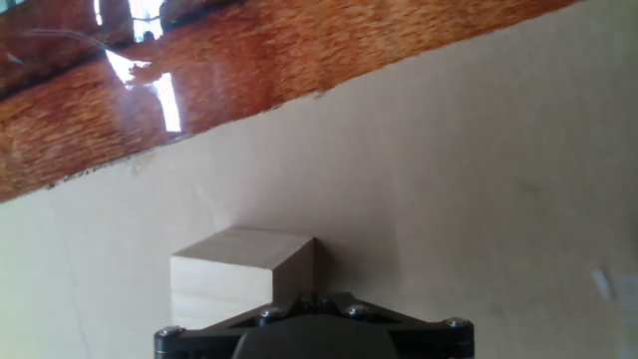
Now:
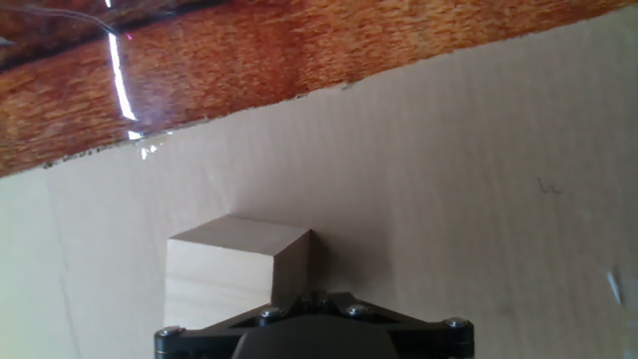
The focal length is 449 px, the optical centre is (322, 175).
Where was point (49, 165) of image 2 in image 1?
[51, 185]
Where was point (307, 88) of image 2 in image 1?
[282, 98]
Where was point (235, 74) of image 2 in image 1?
[214, 89]
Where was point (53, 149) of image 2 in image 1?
[54, 170]
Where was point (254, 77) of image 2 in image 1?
[232, 90]
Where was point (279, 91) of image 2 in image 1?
[256, 103]
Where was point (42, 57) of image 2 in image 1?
[37, 83]
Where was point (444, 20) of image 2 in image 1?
[409, 22]
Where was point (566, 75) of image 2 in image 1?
[535, 70]
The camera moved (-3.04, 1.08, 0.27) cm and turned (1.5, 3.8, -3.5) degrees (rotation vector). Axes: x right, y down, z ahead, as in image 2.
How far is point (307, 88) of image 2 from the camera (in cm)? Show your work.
In image 1: (282, 98)
Lens distortion: small
Corrected for the turn = (282, 98) rotated by (-1.5, -3.8, 3.5) degrees = (256, 106)
Parallax in x = 256 - 307 = -51 px
Pixels from centre = 256 - 322 = -66 px
Depth = (focal length * move right - pixels from centre * move ahead) / parallax = (449 * (-3.04) - (-66) * 0.27) / (-51) = (-1364.96 - (-17.82)) / (-51) = -1347.14 / (-51) = 26.4 cm
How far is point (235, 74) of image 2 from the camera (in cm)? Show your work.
In image 1: (214, 89)
Lens distortion: small
Corrected for the turn = (214, 89) rotated by (-1.5, -3.8, 3.5) degrees = (188, 92)
Parallax in x = 188 - 235 = -47 px
Pixels from centre = 188 - 322 = -134 px
Depth = (focal length * move right - pixels from centre * move ahead) / parallax = (449 * (-3.04) - (-134) * 0.27) / (-47) = (-1364.96 - (-36.18)) / (-47) = -1328.78 / (-47) = 28.3 cm
